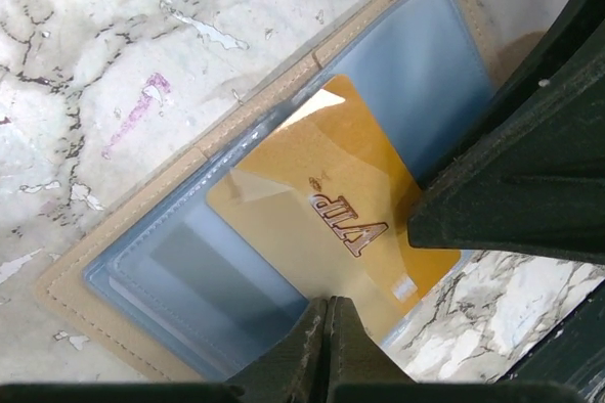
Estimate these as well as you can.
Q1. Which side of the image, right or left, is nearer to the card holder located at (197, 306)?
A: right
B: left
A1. B

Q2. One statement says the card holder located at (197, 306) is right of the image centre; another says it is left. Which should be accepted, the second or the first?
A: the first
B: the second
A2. B

